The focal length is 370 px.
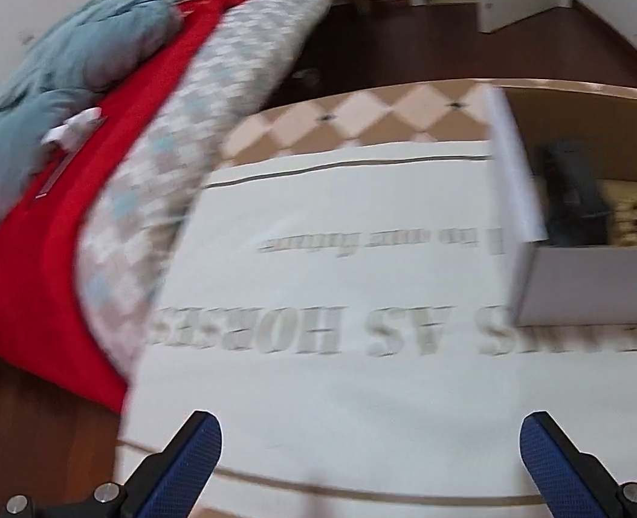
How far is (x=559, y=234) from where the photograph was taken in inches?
6.97

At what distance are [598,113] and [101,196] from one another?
432 mm

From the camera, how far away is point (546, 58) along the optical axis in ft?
3.63

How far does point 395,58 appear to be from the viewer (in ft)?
4.34

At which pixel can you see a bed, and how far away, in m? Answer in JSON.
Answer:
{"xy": [83, 186], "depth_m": 0.337}

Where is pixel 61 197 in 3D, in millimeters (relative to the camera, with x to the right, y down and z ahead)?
(-288, -77, 339)

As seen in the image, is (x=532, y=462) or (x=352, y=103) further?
(x=352, y=103)

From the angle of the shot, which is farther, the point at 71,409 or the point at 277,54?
the point at 71,409

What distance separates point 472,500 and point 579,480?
0.09 metres

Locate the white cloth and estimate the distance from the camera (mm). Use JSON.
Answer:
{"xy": [366, 379], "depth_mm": 182}

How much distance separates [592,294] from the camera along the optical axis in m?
0.14

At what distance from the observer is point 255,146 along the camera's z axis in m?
0.35

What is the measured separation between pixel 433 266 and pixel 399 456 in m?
0.11

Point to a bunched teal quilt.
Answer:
[63,72]

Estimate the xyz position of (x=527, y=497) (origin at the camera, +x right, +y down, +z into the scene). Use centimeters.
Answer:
(9.2, 10.6, 12.1)

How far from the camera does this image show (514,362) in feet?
0.53

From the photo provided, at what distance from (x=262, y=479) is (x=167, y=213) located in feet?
0.93

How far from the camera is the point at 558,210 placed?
0.18 m

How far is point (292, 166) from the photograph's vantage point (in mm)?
307

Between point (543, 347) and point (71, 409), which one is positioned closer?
point (543, 347)
